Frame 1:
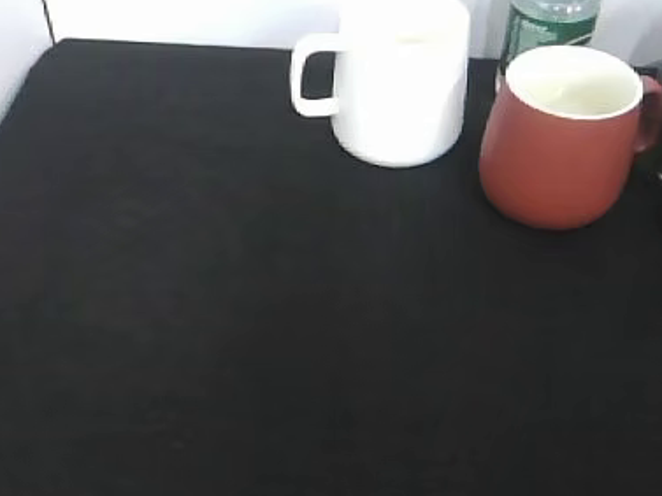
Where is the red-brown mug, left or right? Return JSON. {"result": "right"}
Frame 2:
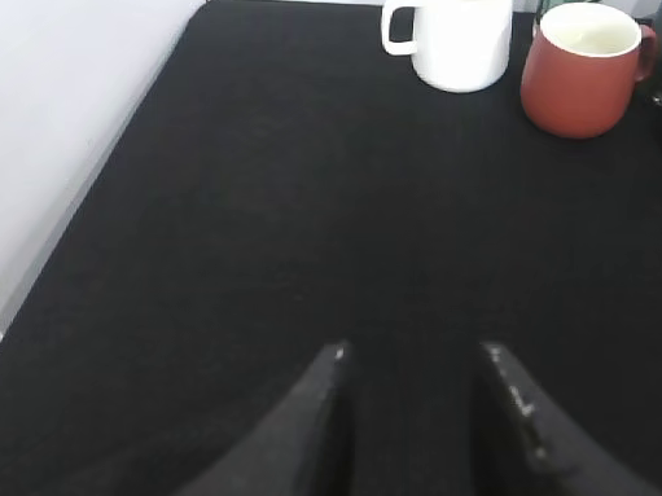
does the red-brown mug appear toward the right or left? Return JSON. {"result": "right"}
